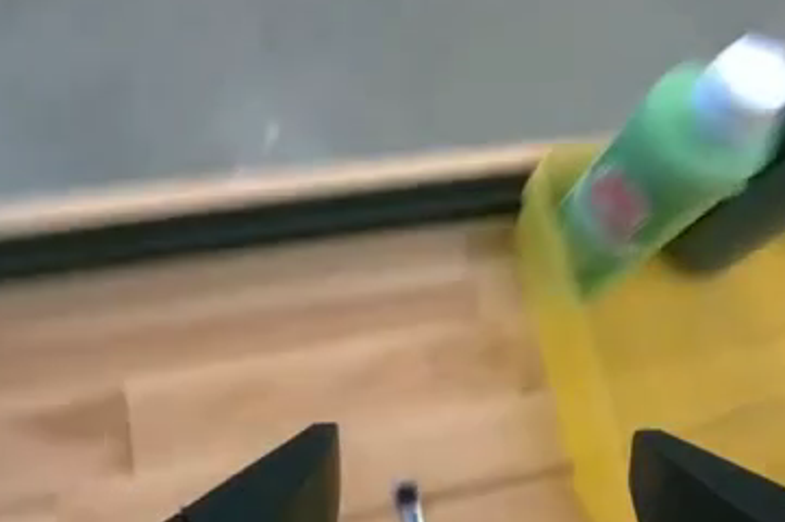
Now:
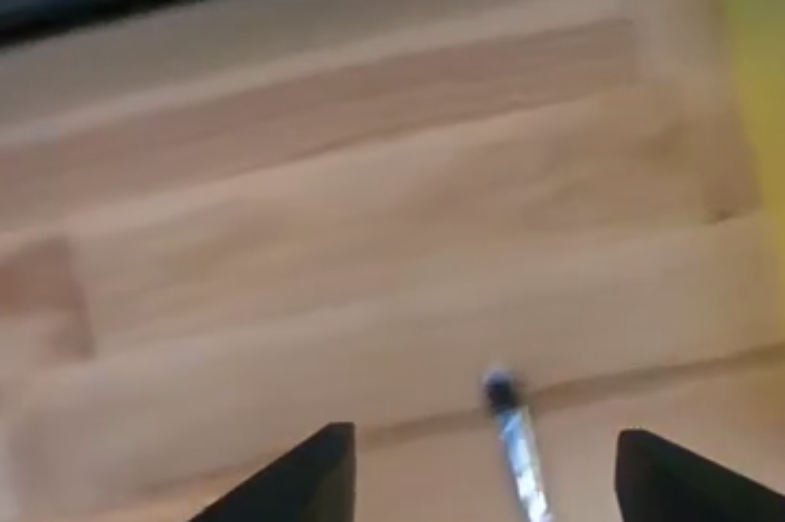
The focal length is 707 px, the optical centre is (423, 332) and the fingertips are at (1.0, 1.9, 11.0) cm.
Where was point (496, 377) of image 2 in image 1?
[402, 484]
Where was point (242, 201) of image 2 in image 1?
[244, 373]
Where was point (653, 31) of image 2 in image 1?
[485, 291]
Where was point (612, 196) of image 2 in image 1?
[466, 378]
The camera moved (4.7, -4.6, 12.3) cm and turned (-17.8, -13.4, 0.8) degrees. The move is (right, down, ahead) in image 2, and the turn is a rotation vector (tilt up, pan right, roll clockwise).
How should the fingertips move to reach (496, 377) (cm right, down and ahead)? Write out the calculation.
In image 1: (402, 484)
Lens distortion: small
Without the rotation = (402, 484) rotated by (17.8, 13.4, -0.8) degrees = (570, 261)
Parallax in y = 261 - 377 = -116 px
Pixels from centre = 261 - 332 = -71 px
Depth = (focal length · move down - pixels from centre · move ahead) / parallax = (707 · (-4.6) - (-71) · 12.3) / (-116) = (-3252.2 - (-873.3)) / (-116) = -2378.9 / (-116) = 20.5 cm
Right of the camera = (x - centre x) · depth / focal length = (496 - 423) · 20.5 / 707 = 2.1 cm
Down from the camera = (y - centre y) · depth / focal length = (377 - 332) · 20.5 / 707 = 1.3 cm
From the fingertips = (right, down, depth) - fingertips = (2.1, 1.3, 20.5) - (1.0, 1.9, 11.0) = (1.1, -0.6, 9.5) cm
Would closing now pinch that exact spot? no
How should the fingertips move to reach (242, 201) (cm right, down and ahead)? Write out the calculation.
In image 1: (244, 373)
Lens distortion: small
Without the rotation = (244, 373) rotated by (17.8, 13.4, -0.8) degrees = (411, 152)
Parallax in x = 411 - 242 = 169 px
Pixels from centre = 411 - 423 = -12 px
Depth = (focal length · move right - pixels from centre · move ahead) / parallax = (707 · 4.7 - (-12) · 12.3) / 169 = (3322.9 - (-147.6)) / 169 = 3470.5 / 169 = 20.5 cm
Right of the camera = (x - centre x) · depth / focal length = (242 - 423) · 20.5 / 707 = -5.2 cm
Down from the camera = (y - centre y) · depth / focal length = (201 - 332) · 20.5 / 707 = -3.8 cm
From the fingertips = (right, down, depth) - fingertips = (-5.2, -3.8, 20.5) - (1.0, 1.9, 11.0) = (-6.2, -5.7, 9.5) cm
Would closing now pinch that exact spot? no
